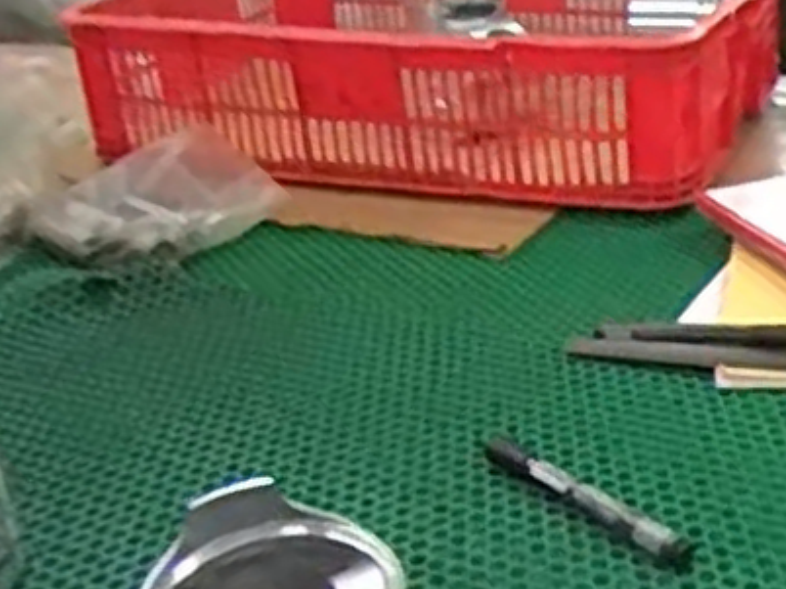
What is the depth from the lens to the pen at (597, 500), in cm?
66.9
